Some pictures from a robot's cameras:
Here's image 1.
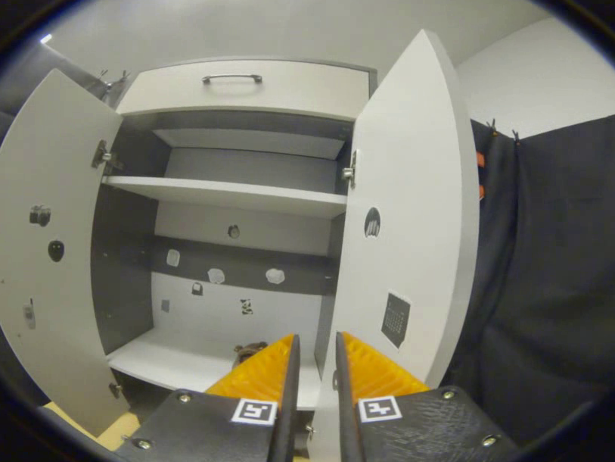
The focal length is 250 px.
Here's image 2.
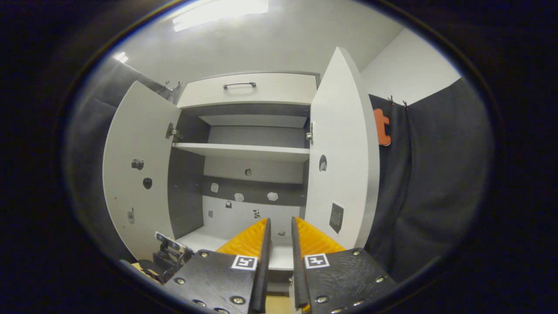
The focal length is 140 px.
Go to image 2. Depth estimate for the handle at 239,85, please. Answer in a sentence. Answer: The camera is 40.6 cm from the handle at 239,85.
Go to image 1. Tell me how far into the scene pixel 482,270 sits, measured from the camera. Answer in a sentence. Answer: Pixel 482,270 sits about 68.9 cm away.
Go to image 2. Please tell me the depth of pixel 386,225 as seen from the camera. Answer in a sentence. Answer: I'd say 61.2 cm.
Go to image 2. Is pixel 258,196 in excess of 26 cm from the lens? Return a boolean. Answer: True
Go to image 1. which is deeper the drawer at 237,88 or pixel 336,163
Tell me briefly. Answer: Pixel 336,163, by depth.
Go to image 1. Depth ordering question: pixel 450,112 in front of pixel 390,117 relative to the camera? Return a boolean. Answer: True
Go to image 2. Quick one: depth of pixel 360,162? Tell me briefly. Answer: About 12.2 cm from the camera.
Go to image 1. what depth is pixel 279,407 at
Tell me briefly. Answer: Somewhere near 6.8 cm.
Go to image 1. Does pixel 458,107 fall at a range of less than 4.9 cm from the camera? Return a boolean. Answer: False
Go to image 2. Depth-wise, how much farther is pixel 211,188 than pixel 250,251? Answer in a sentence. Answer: The gap is 55.7 cm.
